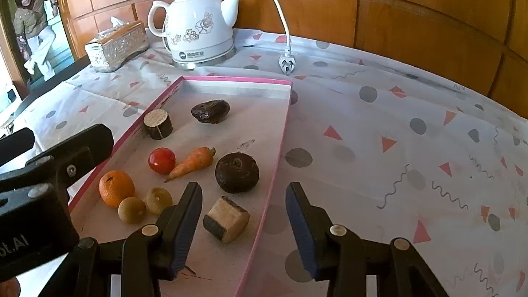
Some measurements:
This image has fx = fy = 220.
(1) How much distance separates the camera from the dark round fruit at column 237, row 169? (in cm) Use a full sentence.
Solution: From the lens, the dark round fruit at column 237, row 169 is about 20.1 cm away.
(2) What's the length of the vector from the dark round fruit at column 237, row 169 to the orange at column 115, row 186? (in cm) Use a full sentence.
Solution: A straight line from the dark round fruit at column 237, row 169 to the orange at column 115, row 186 would be 11.8 cm long.
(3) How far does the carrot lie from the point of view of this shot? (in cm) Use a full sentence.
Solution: Seen from the camera, the carrot lies at a depth of 22.6 cm.
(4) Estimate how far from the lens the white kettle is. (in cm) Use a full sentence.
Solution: The white kettle sits 39.4 cm from the camera.
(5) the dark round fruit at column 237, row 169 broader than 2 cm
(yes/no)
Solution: yes
